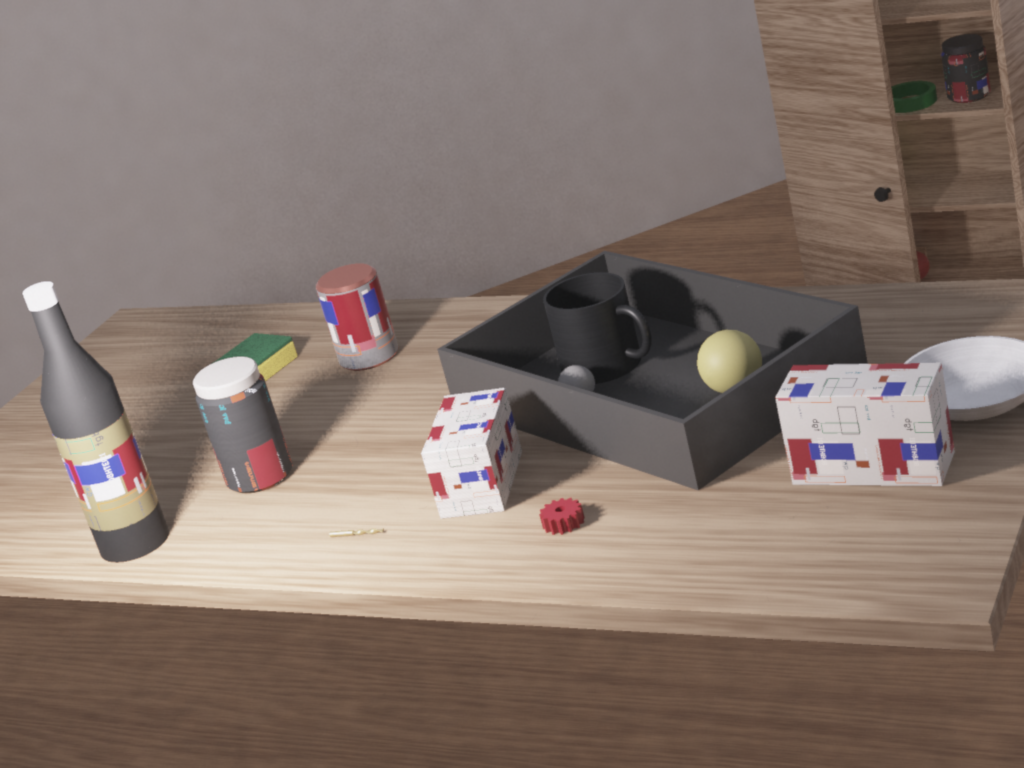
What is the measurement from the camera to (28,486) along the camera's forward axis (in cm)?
217.5

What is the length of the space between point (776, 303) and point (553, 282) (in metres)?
0.279

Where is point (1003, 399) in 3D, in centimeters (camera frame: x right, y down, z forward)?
(47.6, 1.5, 182.4)

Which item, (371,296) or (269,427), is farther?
(371,296)

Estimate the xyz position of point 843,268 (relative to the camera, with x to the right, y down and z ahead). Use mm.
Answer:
(632, -220, 3590)

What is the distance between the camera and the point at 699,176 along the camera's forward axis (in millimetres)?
4723

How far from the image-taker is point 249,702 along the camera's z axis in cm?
327.4

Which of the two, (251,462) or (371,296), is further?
(371,296)

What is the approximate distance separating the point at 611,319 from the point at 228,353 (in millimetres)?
532

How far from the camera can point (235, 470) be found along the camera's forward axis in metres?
2.012

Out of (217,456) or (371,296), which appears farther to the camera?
(371,296)

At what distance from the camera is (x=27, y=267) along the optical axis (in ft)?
13.868

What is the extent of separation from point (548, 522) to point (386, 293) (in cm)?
278.3

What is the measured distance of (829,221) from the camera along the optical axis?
3.559 meters

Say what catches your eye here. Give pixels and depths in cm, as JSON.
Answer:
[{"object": "box", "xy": [472, 453], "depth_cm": 184.0}, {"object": "mug", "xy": [596, 325], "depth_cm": 202.8}]

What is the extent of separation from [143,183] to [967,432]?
280.7 centimetres

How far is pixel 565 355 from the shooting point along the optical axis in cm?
206.1

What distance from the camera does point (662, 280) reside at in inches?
83.85
